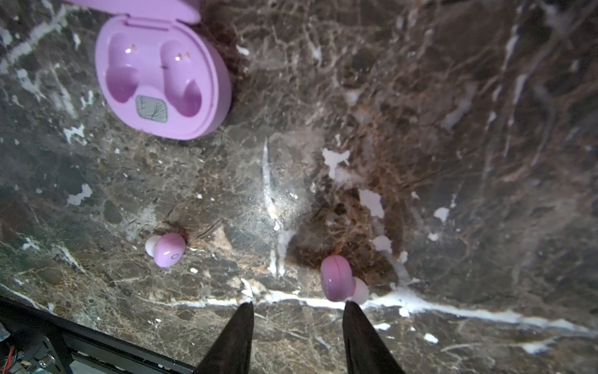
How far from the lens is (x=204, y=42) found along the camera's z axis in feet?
0.249

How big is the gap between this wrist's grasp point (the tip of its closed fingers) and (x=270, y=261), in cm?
3.3

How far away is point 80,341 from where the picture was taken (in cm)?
22.1

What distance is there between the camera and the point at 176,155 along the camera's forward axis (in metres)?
0.114

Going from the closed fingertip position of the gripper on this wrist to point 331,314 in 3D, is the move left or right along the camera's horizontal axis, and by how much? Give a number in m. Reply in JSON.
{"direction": "right", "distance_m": 0.021}

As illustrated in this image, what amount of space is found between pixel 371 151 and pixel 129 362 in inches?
11.30

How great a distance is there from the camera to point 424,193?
88 millimetres

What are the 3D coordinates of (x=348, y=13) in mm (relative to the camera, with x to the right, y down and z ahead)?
(19, -61, 75)

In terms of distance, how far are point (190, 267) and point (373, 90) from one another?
0.471 feet

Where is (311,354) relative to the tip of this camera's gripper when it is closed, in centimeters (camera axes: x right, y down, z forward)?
(1.0, 4.7, 4.2)

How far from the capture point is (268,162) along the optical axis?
4.00 inches

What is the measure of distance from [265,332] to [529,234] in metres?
0.146

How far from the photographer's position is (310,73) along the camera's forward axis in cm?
8.5

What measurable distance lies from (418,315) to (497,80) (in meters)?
0.101

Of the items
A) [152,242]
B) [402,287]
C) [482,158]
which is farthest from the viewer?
[152,242]

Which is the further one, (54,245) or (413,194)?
(54,245)

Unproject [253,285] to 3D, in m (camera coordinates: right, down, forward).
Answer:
(-0.027, 0.053, 0.130)

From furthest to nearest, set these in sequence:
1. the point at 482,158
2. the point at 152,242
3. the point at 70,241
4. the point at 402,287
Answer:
the point at 70,241
the point at 152,242
the point at 402,287
the point at 482,158

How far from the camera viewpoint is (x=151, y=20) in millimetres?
78

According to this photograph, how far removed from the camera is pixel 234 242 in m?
0.123

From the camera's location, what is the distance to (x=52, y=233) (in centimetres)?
17.0

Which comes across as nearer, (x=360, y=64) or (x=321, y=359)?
(x=360, y=64)

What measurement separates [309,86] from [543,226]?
0.104m

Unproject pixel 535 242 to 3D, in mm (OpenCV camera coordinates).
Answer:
(95, 18, 83)

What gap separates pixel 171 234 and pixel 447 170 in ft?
0.476

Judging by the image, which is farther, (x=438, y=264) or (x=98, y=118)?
(x=98, y=118)

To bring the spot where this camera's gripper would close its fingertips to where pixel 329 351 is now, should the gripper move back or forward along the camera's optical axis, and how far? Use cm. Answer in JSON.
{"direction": "forward", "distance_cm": 3.7}
